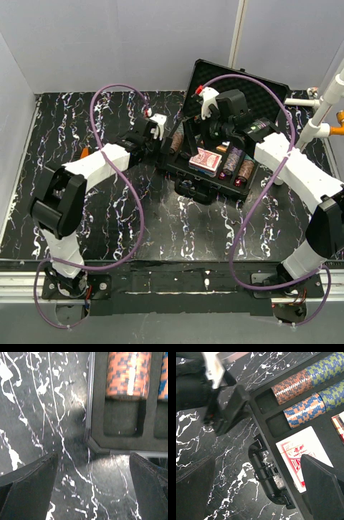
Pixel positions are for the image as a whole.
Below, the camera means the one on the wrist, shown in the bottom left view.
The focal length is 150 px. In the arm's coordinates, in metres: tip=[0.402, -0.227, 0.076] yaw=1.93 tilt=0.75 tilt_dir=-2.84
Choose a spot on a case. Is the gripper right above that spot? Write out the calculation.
Case: at (145, 432)
Where the gripper would land: (92, 453)
Gap right in the image ≈ 0.053 m
Gap up in the image ≈ 0.022 m
Image right, in the arm's axes = (cos(yaw), sin(yaw)) = (cos(1.93), sin(1.93)) = (-0.352, 0.936)
Image up, in the arm's axes = (-sin(yaw), cos(yaw)) = (-0.936, -0.352)
Move = gap right × image right + gap up × image up = 0.053 × (-0.352, 0.936) + 0.022 × (-0.936, -0.352) = (-0.039, 0.042) m
Target = tip + move = (0.402, -0.227) + (-0.039, 0.042) = (0.363, -0.185) m
Distance to move = √((-0.039)² + 0.042²) = 0.057 m
Lined up (within 0.02 m)? 0.057 ≥ 0.02, so no
